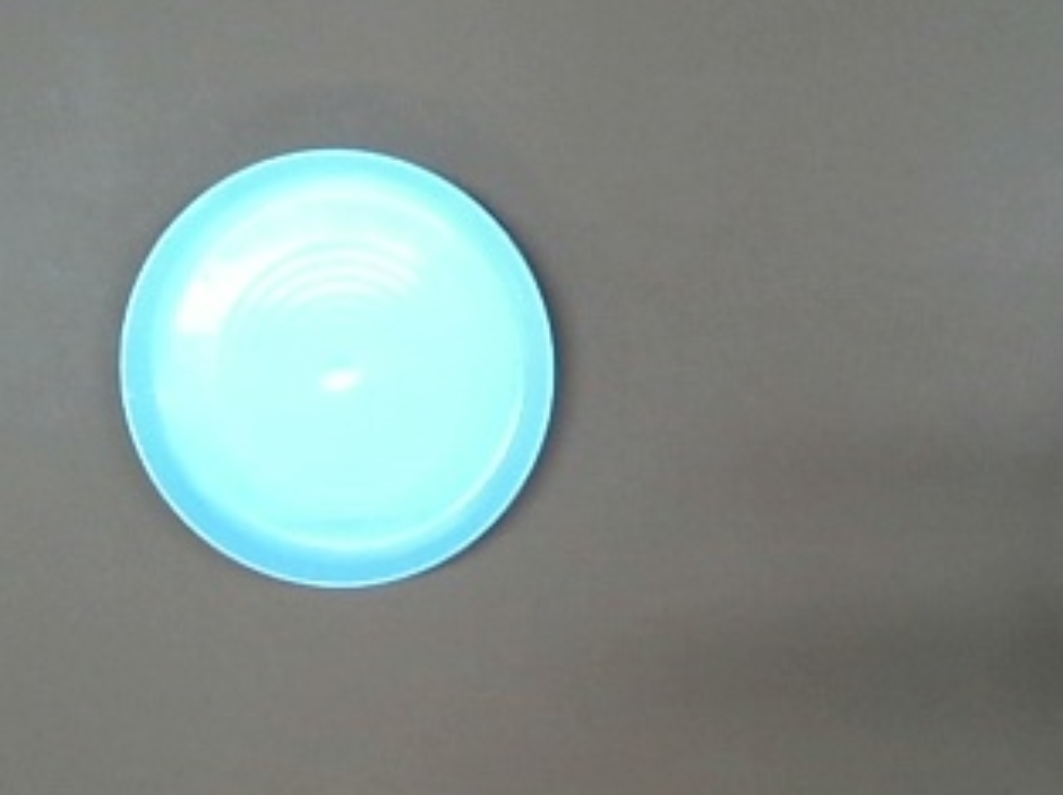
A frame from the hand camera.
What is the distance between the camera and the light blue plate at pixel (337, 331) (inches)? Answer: Around 22.4 inches.
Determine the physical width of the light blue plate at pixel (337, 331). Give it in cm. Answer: I'd say 18.6 centimeters.
